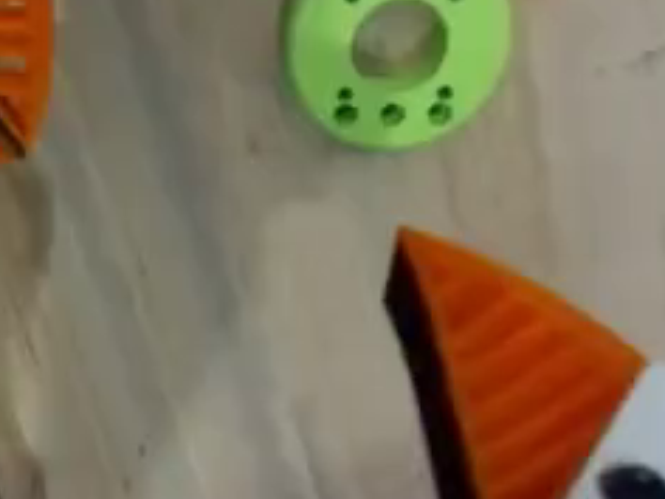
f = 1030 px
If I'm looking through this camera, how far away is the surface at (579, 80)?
approx. 46.0 cm
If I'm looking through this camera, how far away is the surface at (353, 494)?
approx. 53.5 cm
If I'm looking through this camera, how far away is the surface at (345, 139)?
approx. 42.8 cm
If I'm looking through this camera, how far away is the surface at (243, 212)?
approx. 45.6 cm
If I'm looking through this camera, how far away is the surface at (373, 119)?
approx. 42.7 cm
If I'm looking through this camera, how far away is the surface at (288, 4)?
approx. 41.1 cm
